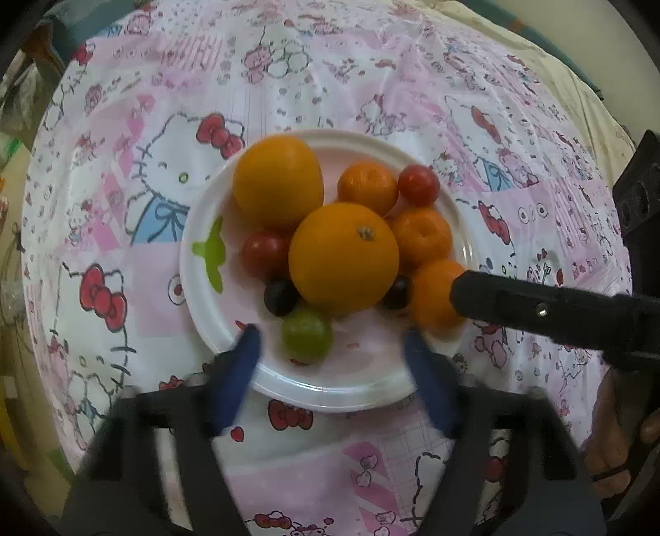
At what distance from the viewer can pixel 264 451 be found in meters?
0.121

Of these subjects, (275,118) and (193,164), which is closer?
(193,164)

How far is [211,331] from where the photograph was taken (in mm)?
122

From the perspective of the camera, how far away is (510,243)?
20.0 centimetres

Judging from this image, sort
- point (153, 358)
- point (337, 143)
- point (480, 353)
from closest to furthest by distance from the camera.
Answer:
point (153, 358) → point (480, 353) → point (337, 143)

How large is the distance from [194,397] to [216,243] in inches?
4.16

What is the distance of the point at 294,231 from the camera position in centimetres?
15.0

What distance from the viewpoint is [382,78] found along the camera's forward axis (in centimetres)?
23.1

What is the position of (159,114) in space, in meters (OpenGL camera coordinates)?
(-0.161, 0.141, -0.166)

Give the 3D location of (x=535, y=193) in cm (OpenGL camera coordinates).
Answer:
(24.4, 8.6, -22.4)

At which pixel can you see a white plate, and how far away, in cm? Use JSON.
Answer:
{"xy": [330, 396], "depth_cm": 12.2}

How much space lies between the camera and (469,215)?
0.608 ft

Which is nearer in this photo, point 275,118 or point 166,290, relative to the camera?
point 166,290

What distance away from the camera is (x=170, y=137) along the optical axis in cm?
16.6

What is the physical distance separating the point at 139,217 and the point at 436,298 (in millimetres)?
199

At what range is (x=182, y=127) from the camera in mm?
172

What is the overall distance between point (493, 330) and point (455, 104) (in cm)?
26.4

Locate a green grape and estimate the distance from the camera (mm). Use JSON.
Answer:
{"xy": [307, 335], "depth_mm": 131}
